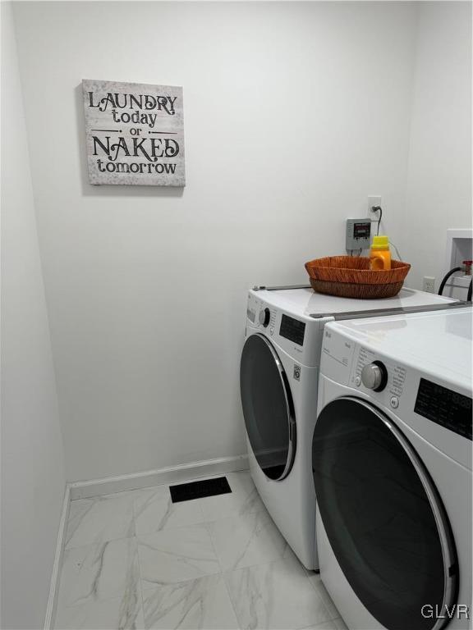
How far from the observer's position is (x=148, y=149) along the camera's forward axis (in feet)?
5.49

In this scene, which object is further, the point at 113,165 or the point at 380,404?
the point at 113,165

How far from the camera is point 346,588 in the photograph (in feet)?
3.88

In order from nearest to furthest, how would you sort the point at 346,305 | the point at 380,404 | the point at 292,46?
1. the point at 380,404
2. the point at 346,305
3. the point at 292,46

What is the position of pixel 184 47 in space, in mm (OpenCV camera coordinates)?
(-205, -1053, 1655)

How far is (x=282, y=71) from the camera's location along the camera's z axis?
5.84ft

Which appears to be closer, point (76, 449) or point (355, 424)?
point (355, 424)

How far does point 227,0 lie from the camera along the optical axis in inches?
65.2

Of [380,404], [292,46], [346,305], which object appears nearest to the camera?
[380,404]

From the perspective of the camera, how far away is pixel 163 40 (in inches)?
64.2

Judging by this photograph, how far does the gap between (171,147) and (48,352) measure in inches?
37.7

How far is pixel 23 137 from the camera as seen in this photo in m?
1.51

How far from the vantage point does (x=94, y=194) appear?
1.67m

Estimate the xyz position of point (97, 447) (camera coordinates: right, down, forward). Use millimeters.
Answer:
(-623, 594, 1883)

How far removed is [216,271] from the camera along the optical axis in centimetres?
188

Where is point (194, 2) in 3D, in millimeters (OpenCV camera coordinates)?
(-164, -1212, 1627)

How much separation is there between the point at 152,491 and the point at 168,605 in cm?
61

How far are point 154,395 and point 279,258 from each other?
2.79 ft

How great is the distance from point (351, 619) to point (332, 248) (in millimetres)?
1445

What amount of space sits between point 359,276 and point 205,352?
2.56 feet

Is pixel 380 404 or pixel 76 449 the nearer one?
pixel 380 404

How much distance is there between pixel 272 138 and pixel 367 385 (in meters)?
1.29

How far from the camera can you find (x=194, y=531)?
168cm
